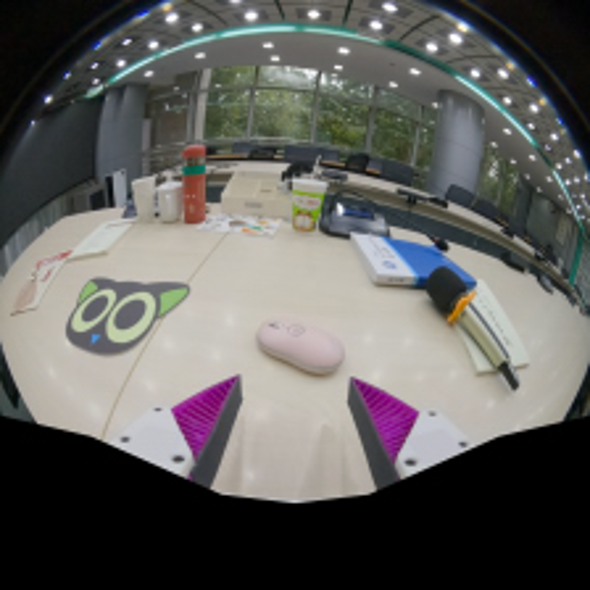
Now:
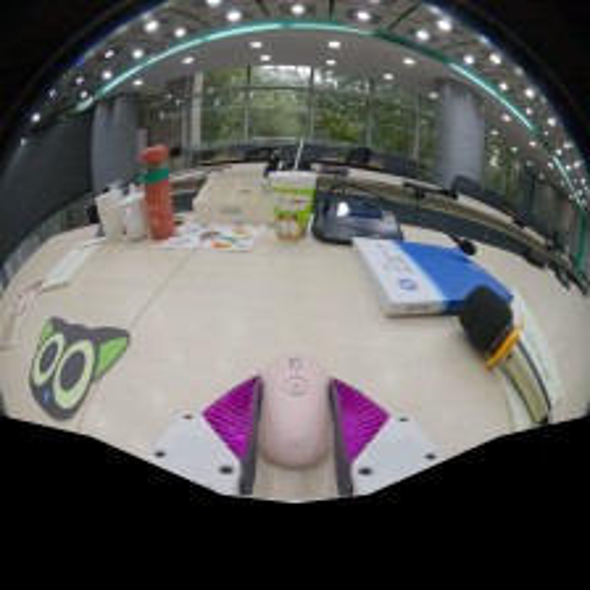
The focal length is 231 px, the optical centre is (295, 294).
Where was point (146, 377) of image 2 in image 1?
[209, 312]
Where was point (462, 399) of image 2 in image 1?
[428, 337]
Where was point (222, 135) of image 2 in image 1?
[224, 131]
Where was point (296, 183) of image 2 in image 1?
[312, 188]
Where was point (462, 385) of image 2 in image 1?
[427, 330]
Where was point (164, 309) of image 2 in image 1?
[214, 271]
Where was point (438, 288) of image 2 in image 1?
[412, 269]
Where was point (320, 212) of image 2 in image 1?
[325, 211]
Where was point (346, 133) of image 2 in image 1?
[346, 135]
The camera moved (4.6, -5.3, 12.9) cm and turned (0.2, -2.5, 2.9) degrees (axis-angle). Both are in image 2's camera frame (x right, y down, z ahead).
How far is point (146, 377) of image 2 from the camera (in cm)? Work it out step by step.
Same point in image 1: (209, 312)
Lens distortion: too large to triangulate
Estimated depth ≈ 18.7 cm
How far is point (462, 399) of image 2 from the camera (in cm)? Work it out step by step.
Same point in image 1: (428, 337)
Lens distortion: too large to triangulate
Estimated depth ≈ 17.6 cm
